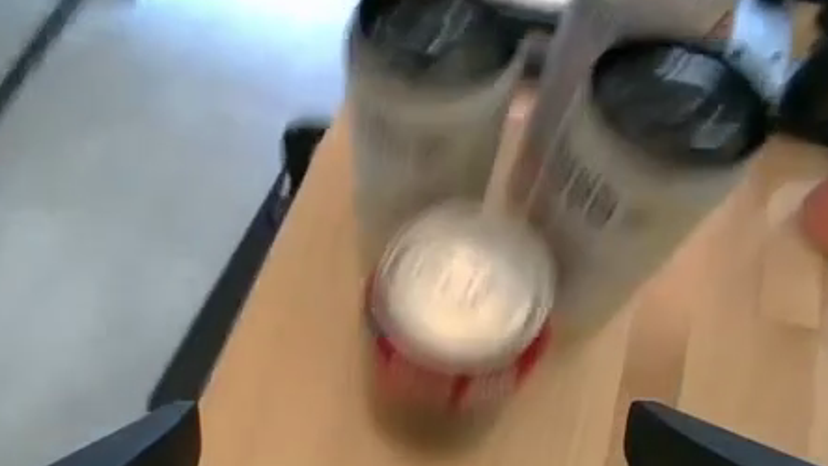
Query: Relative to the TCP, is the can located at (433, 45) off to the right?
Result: Yes
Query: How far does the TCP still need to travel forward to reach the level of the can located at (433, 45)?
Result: Looks like 0.103 m.
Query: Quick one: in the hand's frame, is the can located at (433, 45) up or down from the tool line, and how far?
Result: The gripper should go 0.072 m up.
